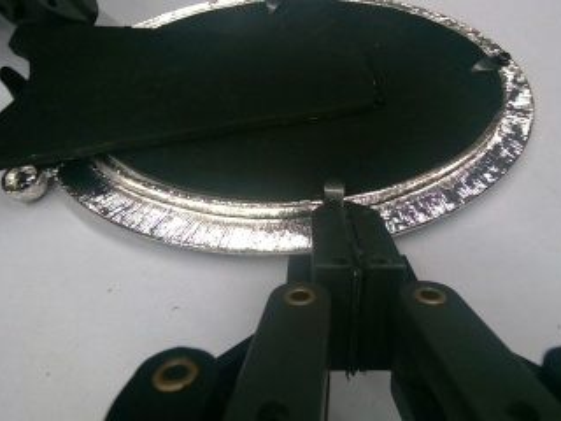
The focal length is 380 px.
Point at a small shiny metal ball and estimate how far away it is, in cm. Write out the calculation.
Position in the image: (23, 183)
Edge pixels: (2, 177), (46, 188)
Apparent span = √((46 − 2)² + (188 − 177)²) = 45 px
Actual span ≈ 1.4 cm
Depth = focal length × actual span / apparent span = 380 × 1.4 / 45 = 11.8 cm
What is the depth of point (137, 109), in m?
0.11
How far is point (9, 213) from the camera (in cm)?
11.8
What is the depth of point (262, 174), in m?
0.10
